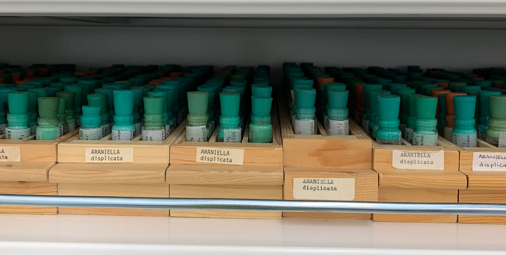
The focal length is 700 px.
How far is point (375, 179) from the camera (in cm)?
50.1
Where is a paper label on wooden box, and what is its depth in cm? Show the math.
Pixel: (324, 189)
Opposite edges: (293, 188), (354, 189)
Apparent size = √((354 − 293)² + (189 − 188)²) = 61 px
Real size ≈ 4.4 cm
Distance = focal length × real size ÷ apparent size = 700 × 4.4 ÷ 61 = 50.5 cm
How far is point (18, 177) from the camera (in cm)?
50.6
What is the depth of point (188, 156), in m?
0.52
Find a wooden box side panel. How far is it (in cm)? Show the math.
Pixel: (138, 152)
Opposite edges: (59, 151), (168, 153)
Apparent size = √((168 − 59)² + (153 − 151)²) = 109 px
Real size ≈ 8.1 cm
Distance = focal length × real size ÷ apparent size = 700 × 8.1 ÷ 109 = 52.0 cm
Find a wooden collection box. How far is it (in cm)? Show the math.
Pixel: (112, 172)
Opposite edges: (49, 173), (165, 170)
Apparent size = √((165 − 49)² + (173 − 170)²) = 116 px
Real size ≈ 8.6 cm
Distance = focal length × real size ÷ apparent size = 700 × 8.6 ÷ 116 = 51.9 cm
